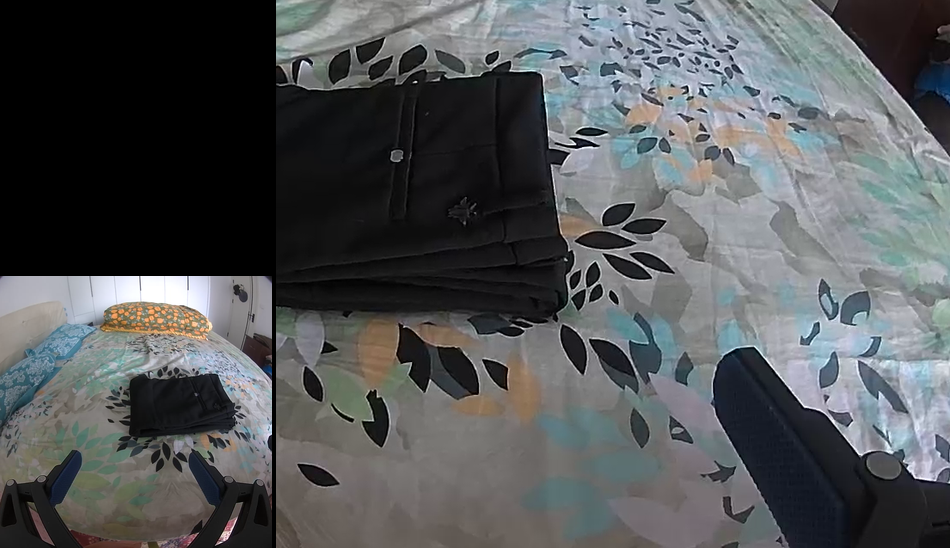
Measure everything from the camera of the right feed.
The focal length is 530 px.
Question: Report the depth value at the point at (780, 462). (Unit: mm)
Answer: 85 mm from the camera.

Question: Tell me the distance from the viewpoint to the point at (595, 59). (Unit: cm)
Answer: Looks like 57.9 cm.

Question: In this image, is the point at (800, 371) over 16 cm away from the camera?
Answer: Yes.

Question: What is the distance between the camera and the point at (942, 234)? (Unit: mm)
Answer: Around 564 mm.

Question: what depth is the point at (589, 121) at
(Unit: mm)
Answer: Roughly 505 mm from the viewpoint.

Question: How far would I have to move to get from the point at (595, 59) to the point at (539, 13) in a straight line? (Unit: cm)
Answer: That's roughly 11.9 cm.

